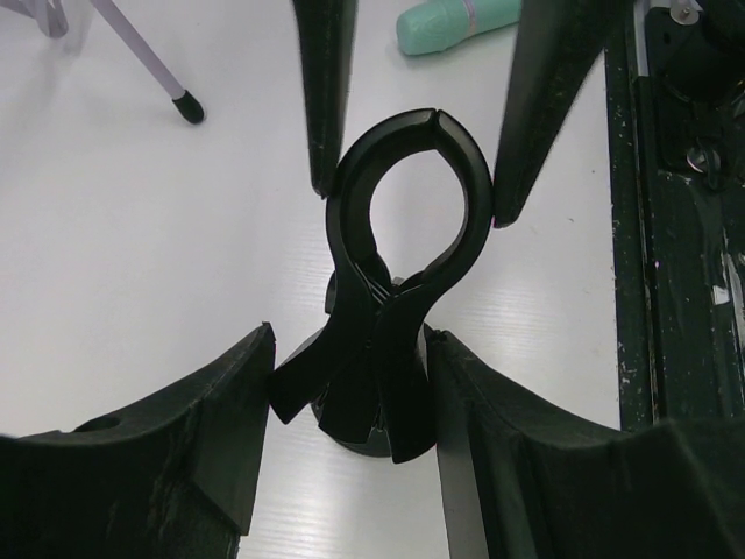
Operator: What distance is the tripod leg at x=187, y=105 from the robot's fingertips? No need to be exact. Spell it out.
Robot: Three hundred fifty-six millimetres.
